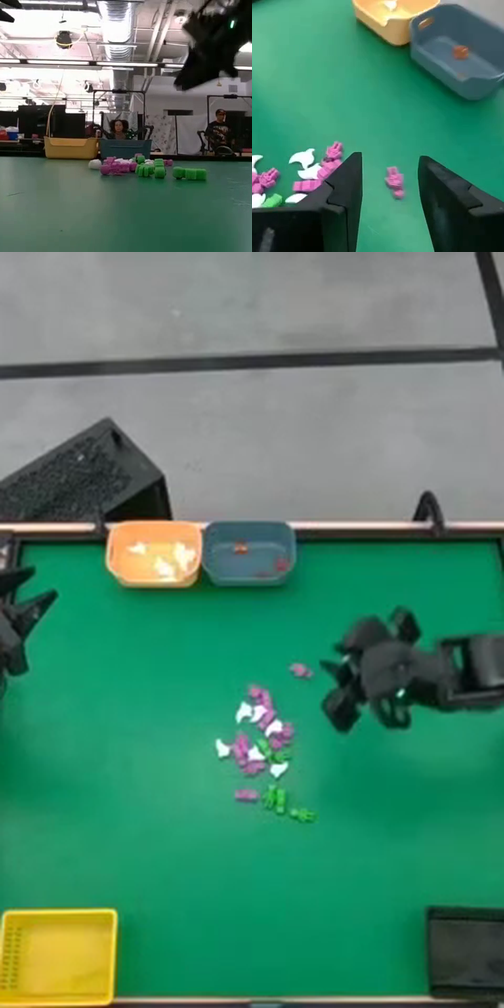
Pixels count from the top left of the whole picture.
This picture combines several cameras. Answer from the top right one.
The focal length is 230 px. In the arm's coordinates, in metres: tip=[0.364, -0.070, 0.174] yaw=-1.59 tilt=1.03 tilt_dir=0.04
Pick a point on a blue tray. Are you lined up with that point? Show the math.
Blue tray: pixel (472, 48)
Going straight down, the gripper lands at: (394, 234)
Gap right in the image ≈ 0.136 m
Gap up in the image ≈ 0.256 m
Image right, in the arm's axes = (cos(yaw), sin(yaw)) = (cos(-1.59), sin(-1.59)) = (-0.019, -1.000)
Image up, in the arm's axes = (-sin(yaw), cos(yaw)) = (1.000, -0.019)
Move = gap right * image right + gap up * image up = 0.136 * (-0.019, -1.000) + 0.256 * (1.000, -0.019) = (0.253, -0.141) m
New position = tip + move = (0.364, -0.070) + (0.253, -0.141) = (0.617, -0.211) m
Length of the move = sqrt(0.253^2 + (-0.141)^2) = 0.290 m
Lined up (within 0.02 m)? 0.290 >= 0.02, so no
